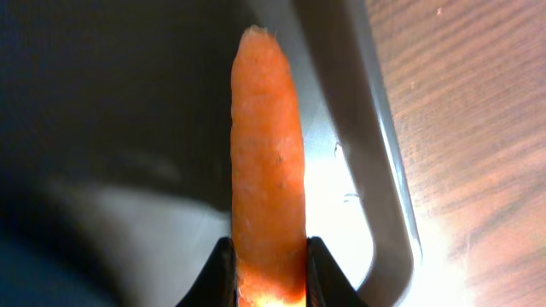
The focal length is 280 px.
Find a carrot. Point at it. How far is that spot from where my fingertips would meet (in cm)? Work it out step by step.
Where the fingertips would meet: pixel (272, 252), depth ≈ 9.5 cm
Carrot: pixel (270, 238), depth ≈ 7.8 cm
Forward = object depth - fingertip depth = 7.8 - 9.5 = -1.7 cm
Right of the fingertips ≈ 0.0 cm
Down from the fingertips ≈ -1.0 cm
Distance = √(forward² + right² + down²) = √((-1.7)² + 0.0² + (-1.0)²) = 2.0 cm
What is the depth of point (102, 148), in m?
0.09
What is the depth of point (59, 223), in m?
0.10
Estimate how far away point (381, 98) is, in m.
0.10
